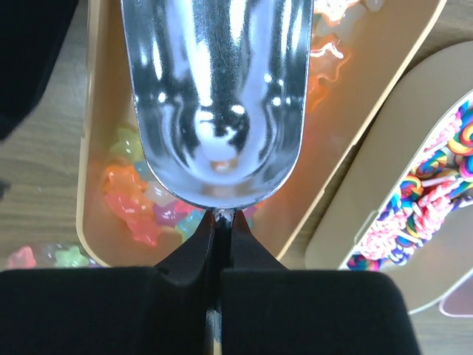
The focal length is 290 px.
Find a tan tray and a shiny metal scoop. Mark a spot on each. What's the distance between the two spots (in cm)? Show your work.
Tan tray: at (436, 88), depth ~ 12.3 cm
Shiny metal scoop: at (219, 66), depth ~ 9.0 cm
Difference across the image ~ 9.1 cm
Depth difference = 12.3 - 9.0 = 3.3 cm
Distance = sqrt(difference across the image**2 + depth difference**2) = sqrt(9.1**2 + 3.3**2) = 9.7 cm
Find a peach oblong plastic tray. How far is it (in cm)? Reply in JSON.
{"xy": [389, 36], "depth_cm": 11.4}
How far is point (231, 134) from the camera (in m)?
0.099
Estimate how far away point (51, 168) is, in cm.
15.7
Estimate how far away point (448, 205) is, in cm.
18.4
